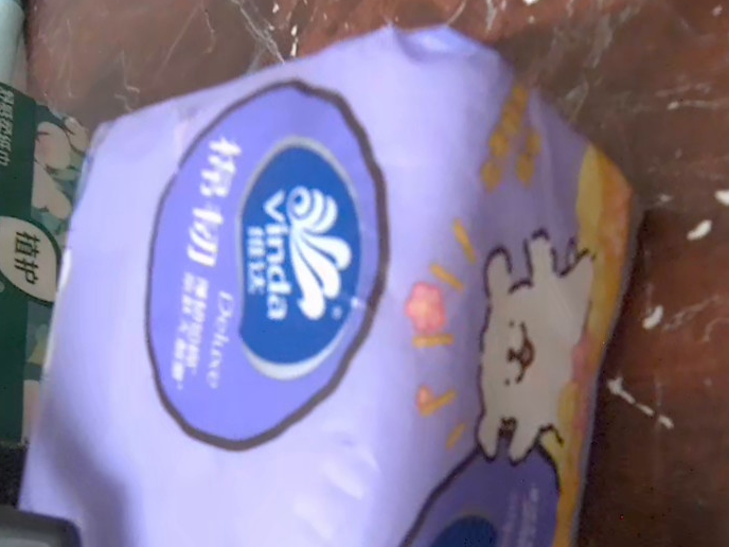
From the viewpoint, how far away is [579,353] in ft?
0.329

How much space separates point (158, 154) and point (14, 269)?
172 mm

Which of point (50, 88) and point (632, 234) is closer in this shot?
point (632, 234)

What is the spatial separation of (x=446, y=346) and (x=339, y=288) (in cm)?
1.5

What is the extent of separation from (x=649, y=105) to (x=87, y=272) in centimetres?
10.2

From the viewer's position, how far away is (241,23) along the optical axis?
0.823ft

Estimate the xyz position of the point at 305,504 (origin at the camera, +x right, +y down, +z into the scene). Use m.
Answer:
(-0.007, 0.027, 0.086)

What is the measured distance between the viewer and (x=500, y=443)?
0.292 feet

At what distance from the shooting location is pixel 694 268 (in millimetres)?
113

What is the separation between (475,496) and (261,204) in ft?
0.152

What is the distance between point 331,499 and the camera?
0.084 meters

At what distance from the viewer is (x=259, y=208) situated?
0.333 feet

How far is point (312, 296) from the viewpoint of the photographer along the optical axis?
0.093 meters

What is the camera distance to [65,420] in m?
0.126

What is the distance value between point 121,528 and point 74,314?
0.040m

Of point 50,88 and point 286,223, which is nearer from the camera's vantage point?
point 286,223

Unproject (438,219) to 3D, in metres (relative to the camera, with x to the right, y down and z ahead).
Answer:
(0.009, -0.005, 0.087)

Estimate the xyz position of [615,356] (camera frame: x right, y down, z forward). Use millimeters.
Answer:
(43, 14, 119)

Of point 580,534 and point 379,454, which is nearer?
point 379,454

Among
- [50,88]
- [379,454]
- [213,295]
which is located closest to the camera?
[379,454]

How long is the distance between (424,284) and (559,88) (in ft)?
0.246

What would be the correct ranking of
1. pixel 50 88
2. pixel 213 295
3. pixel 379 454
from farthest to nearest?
pixel 50 88 > pixel 213 295 > pixel 379 454

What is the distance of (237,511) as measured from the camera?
93mm
